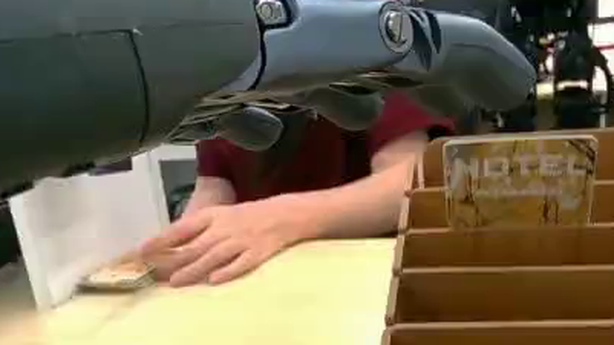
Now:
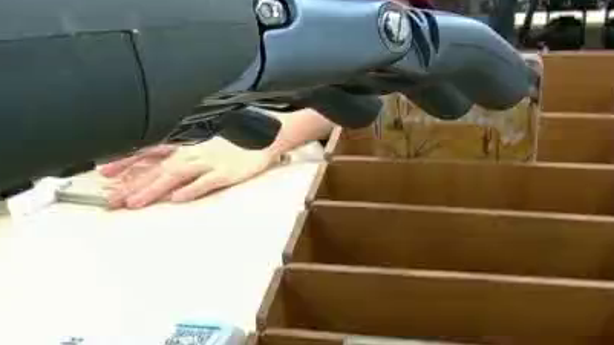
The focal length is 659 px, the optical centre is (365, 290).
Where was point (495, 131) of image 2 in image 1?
[554, 199]
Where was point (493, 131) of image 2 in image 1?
[553, 199]
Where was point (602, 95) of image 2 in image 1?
out of view
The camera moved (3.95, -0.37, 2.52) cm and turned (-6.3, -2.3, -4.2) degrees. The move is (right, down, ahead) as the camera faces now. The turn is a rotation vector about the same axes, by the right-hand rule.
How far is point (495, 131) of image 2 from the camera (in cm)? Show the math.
In image 1: (554, 199)
Lens distortion: small
With the camera's turn undone = (554, 199) rotated by (6.3, 2.3, 4.2) degrees = (596, 138)
Shift in x = 596 − 495 = 101 px
Pixels from centre = 596 − 365 = 231 px
Depth = (focal length × move right − pixels from centre × move ahead) / shift = (659 × 3.95 − 231 × 2.52) / 101 = (2603.05 − 582.12) / 101 = 2020.93 / 101 = 20.0 cm
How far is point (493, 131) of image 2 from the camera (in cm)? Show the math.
In image 1: (553, 199)
Lens distortion: small
With the camera's turn undone = (553, 199) rotated by (6.3, 2.3, 4.2) degrees = (595, 138)
Shift in x = 595 − 493 = 102 px
Pixels from centre = 595 − 365 = 230 px
Depth = (focal length × move right − pixels from centre × move ahead) / shift = (659 × 3.95 − 230 × 2.52) / 102 = (2603.05 − 579.6) / 102 = 2023.45 / 102 = 19.8 cm
